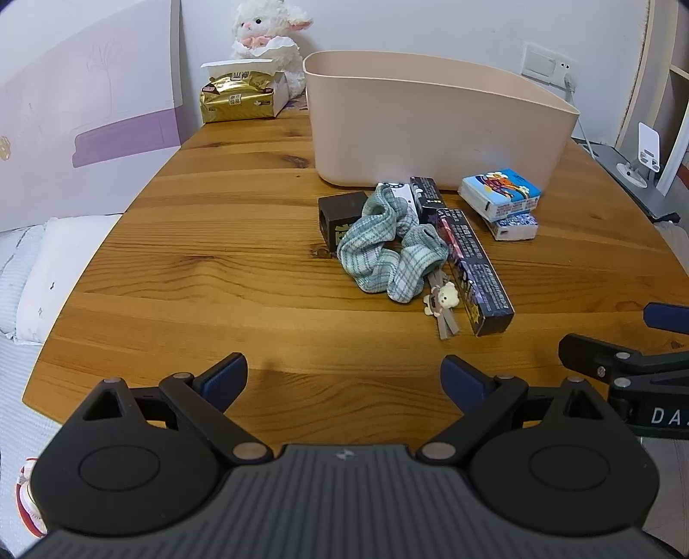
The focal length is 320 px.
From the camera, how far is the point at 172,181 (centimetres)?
34.5
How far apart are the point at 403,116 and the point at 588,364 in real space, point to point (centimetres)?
23.2
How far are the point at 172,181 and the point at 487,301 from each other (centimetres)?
36.9
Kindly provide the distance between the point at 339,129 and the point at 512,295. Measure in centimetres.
20.2
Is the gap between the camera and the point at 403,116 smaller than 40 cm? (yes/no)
Yes
